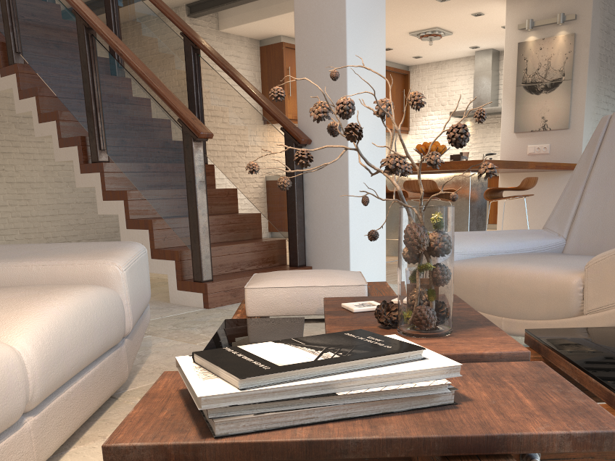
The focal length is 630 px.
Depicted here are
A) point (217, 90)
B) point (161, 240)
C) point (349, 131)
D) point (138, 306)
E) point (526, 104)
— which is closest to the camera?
point (349, 131)

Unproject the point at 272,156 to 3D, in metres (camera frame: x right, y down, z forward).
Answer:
(-0.25, -0.52, 4.77)

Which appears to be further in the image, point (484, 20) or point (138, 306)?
point (484, 20)

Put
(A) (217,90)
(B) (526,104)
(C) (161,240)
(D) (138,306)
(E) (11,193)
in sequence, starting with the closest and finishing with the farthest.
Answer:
(D) (138,306)
(C) (161,240)
(A) (217,90)
(B) (526,104)
(E) (11,193)

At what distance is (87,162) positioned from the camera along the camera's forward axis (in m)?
4.71

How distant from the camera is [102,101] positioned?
454cm

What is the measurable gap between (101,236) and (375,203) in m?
6.03

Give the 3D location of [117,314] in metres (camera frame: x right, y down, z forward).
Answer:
(-0.63, 0.28, 2.11)

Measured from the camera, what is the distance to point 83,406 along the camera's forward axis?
181 centimetres

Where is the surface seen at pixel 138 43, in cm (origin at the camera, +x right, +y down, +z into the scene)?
(-140, -152, 568)

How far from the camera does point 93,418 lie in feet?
6.55

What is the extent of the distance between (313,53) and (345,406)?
3.94 m

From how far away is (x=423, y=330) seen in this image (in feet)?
4.34

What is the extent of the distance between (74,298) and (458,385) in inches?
48.4

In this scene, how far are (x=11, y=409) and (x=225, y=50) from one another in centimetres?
844

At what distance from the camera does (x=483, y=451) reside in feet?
2.59

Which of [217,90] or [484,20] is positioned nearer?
[217,90]

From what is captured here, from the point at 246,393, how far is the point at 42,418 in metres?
0.95

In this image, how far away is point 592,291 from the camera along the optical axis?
6.36 ft

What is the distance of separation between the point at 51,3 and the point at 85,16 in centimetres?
52

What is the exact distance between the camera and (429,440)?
79 cm

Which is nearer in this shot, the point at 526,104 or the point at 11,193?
the point at 526,104

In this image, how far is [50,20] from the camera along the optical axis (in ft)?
15.9
